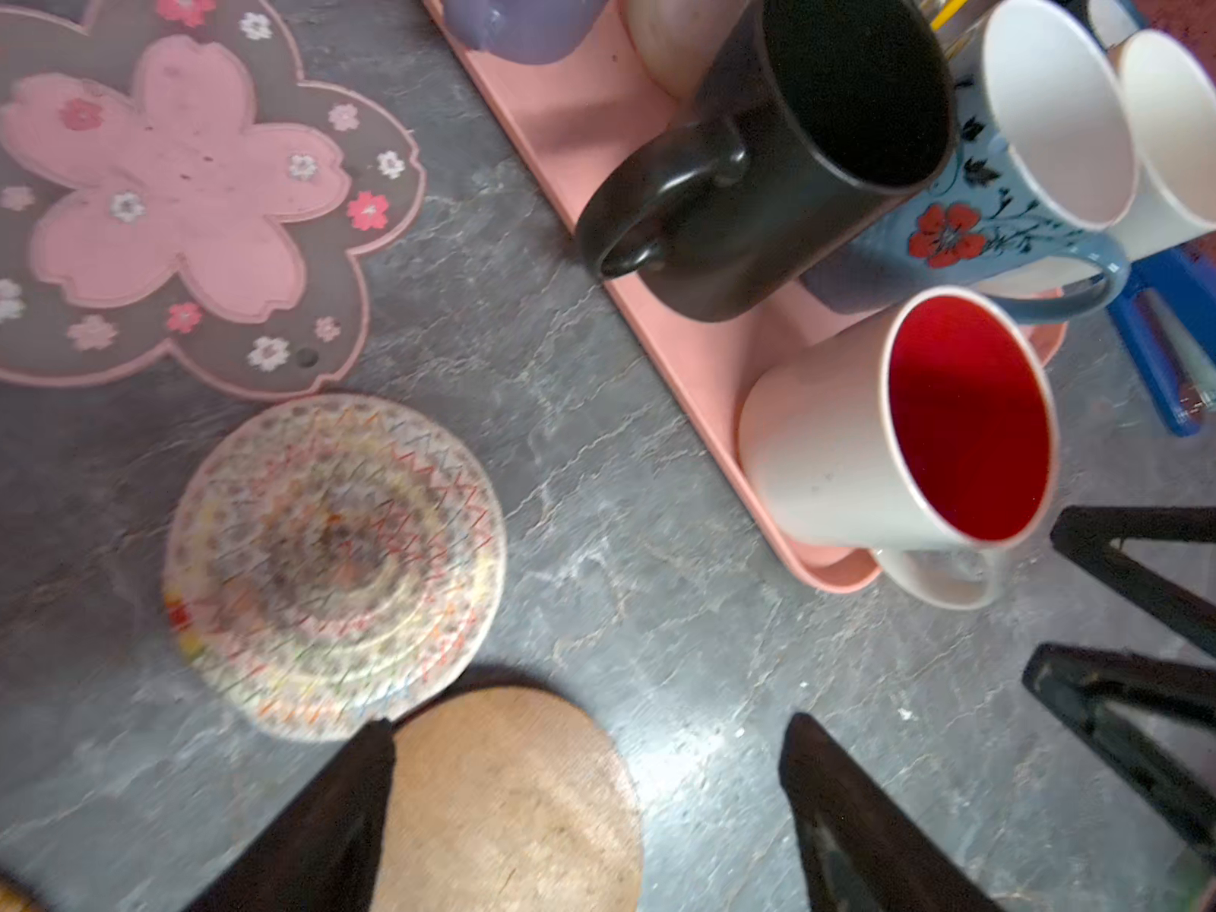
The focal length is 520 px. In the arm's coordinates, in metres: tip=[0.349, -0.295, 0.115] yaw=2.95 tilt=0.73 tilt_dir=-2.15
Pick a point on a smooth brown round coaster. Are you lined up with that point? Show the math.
Smooth brown round coaster: at (514, 831)
Spot straight below the gripper: (493, 655)
Gap right in the picture ≈ 0.007 m
Gap up in the picture ≈ -0.053 m
Picture right, in the arm's axes = (cos(yaw), sin(yaw)) = (cos(2.95), sin(2.95)) = (-0.982, 0.190)
Picture up, in the arm's axes = (-sin(yaw), cos(yaw)) = (-0.190, -0.982)
Move = gap right × picture right + gap up × picture up = 0.007 × (-0.982, 0.190) + (-0.053) × (-0.190, -0.982) = (0.003, 0.053) m
Target = tip + move = (0.349, -0.295) + (0.003, 0.053) = (0.352, -0.242) m
Length of the move = √(0.003² + 0.053²) = 0.053 m
Lined up (within 0.02 m)? 0.053 ≥ 0.02, so no
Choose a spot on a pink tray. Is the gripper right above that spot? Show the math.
Pink tray: at (585, 109)
Spot straight below the gripper: (493, 655)
Gap right in the picture ≈ 0.034 m
Gap up in the picture ≈ 0.222 m
Picture right, in the arm's axes = (cos(yaw), sin(yaw)) = (cos(2.95), sin(2.95)) = (-0.982, 0.190)
Picture up, in the arm's axes = (-sin(yaw), cos(yaw)) = (-0.190, -0.982)
Move = gap right × picture right + gap up × picture up = 0.034 × (-0.982, 0.190) + 0.222 × (-0.190, -0.982) = (-0.076, -0.212) m
Target = tip + move = (0.349, -0.295) + (-0.076, -0.212) = (0.273, -0.507) m
Length of the move = √((-0.076)² + (-0.212)²) = 0.225 m
Lined up (within 0.02 m)? 0.225 ≥ 0.02, so no
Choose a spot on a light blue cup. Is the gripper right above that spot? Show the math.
Light blue cup: at (1030, 191)
Spot straight below the gripper: (493, 655)
Gap right in the picture ≈ 0.152 m
Gap up in the picture ≈ 0.141 m
Picture right, in the arm's axes = (cos(yaw), sin(yaw)) = (cos(2.95), sin(2.95)) = (-0.982, 0.190)
Picture up, in the arm's axes = (-sin(yaw), cos(yaw)) = (-0.190, -0.982)
Move = gap right × picture right + gap up × picture up = 0.152 × (-0.982, 0.190) + 0.141 × (-0.190, -0.982) = (-0.176, -0.110) m
Target = tip + move = (0.349, -0.295) + (-0.176, -0.110) = (0.173, -0.405) m
Length of the move = √((-0.176)² + (-0.110)²) = 0.208 m
Lined up (within 0.02 m)? 0.208 ≥ 0.02, so no
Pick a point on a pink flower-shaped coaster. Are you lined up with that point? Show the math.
Pink flower-shaped coaster: at (179, 188)
Spot straight below the gripper: (493, 655)
Gap right in the picture ≈ -0.114 m
Gap up in the picture ≈ 0.150 m
Picture right, in the arm's axes = (cos(yaw), sin(yaw)) = (cos(2.95), sin(2.95)) = (-0.982, 0.190)
Picture up, in the arm's axes = (-sin(yaw), cos(yaw)) = (-0.190, -0.982)
Move = gap right × picture right + gap up × picture up = -0.114 × (-0.982, 0.190) + 0.150 × (-0.190, -0.982) = (0.083, -0.169) m
Target = tip + move = (0.349, -0.295) + (0.083, -0.169) = (0.432, -0.464) m
Length of the move = √(0.083² + (-0.169)²) = 0.188 m
Lined up (within 0.02 m)? 0.188 ≥ 0.02, so no
